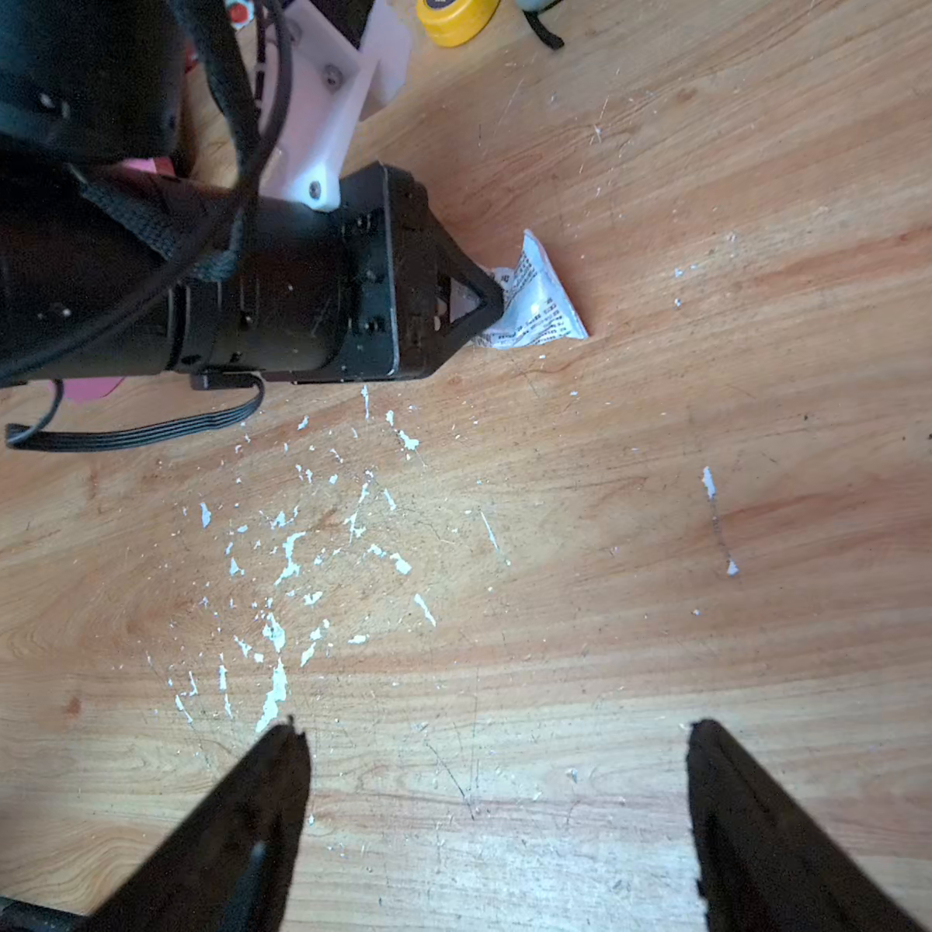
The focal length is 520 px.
Figure out whether the white cookie packet located at (537, 318) lies left or right of the hand.
Answer:
right
From the fingertips, how far forward (along the gripper axis) is the white cookie packet located at (537, 318) (millimetres)? Roughly is fine.
Answer:
approx. 209 mm
